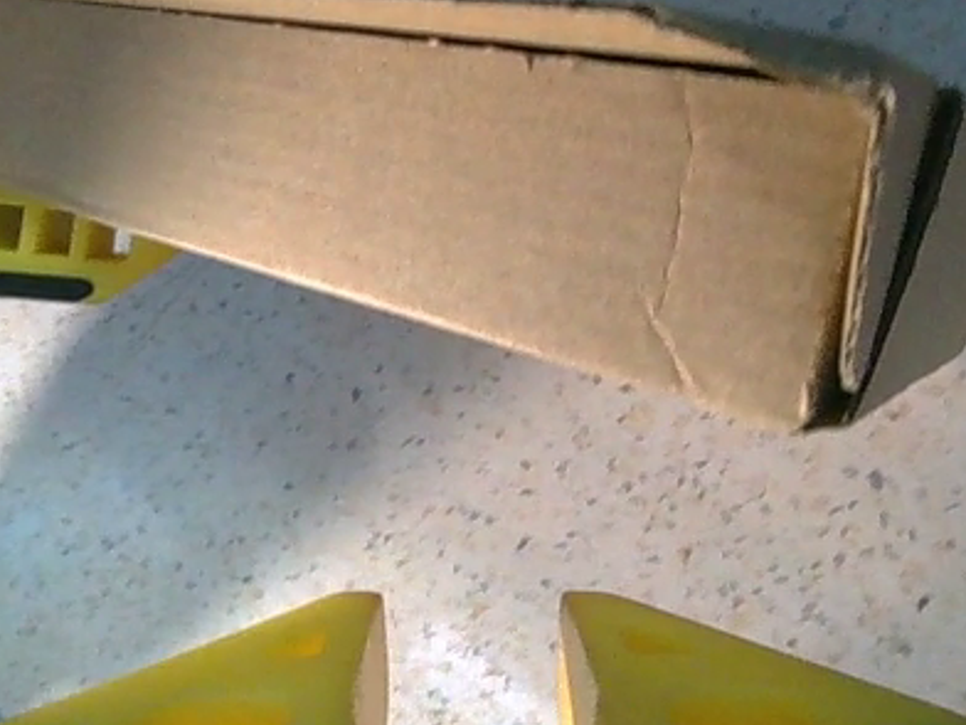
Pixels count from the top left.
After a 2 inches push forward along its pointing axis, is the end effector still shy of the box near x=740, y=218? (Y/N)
N
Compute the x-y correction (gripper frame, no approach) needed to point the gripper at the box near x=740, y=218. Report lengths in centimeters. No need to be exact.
Move 3 centimeters to the right and 3 centimeters up.
